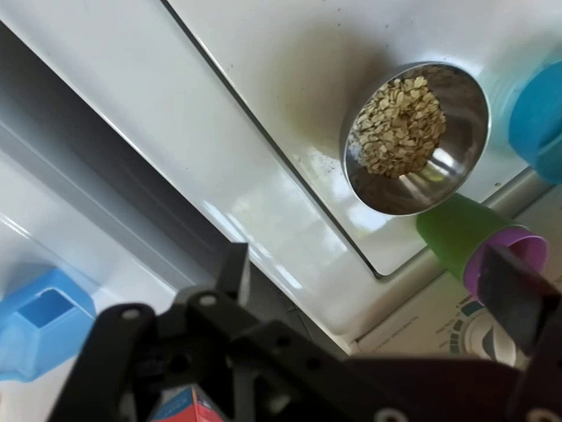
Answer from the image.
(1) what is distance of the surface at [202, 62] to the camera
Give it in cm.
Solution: Its depth is about 31.2 cm.
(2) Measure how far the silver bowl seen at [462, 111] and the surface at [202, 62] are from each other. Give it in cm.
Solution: About 20.5 cm apart.
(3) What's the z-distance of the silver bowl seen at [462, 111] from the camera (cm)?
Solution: 34.1 cm, roughly.
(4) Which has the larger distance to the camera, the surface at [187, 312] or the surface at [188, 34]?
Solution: The farther one is the surface at [188, 34].
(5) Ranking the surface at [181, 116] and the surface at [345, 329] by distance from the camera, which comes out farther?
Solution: Looks like the surface at [345, 329].
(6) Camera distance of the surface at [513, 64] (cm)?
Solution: Its depth is about 38.9 cm.
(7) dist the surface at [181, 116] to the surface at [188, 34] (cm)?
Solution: Close to 5.8 cm.
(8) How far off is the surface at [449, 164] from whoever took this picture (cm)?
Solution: Around 36.1 cm.
